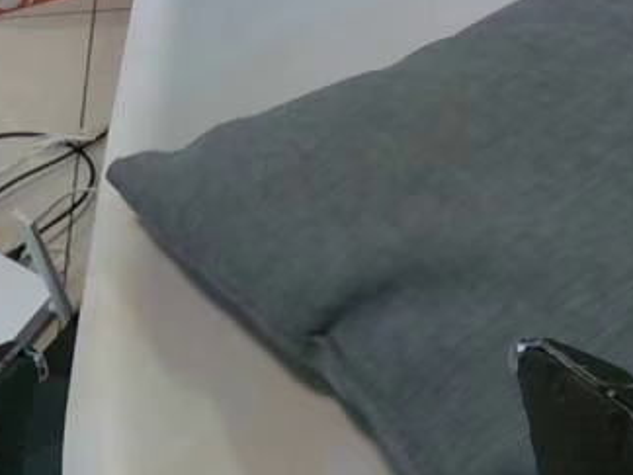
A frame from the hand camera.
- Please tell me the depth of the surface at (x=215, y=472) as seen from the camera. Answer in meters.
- 0.206 meters
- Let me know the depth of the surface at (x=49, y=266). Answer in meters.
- 0.691 meters
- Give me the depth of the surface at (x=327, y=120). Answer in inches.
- 9.1 inches
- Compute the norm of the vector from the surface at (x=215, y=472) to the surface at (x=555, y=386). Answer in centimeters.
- 12.3 centimeters
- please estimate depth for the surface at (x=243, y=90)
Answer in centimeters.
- 32.8 centimeters
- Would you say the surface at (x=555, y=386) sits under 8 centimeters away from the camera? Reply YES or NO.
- NO
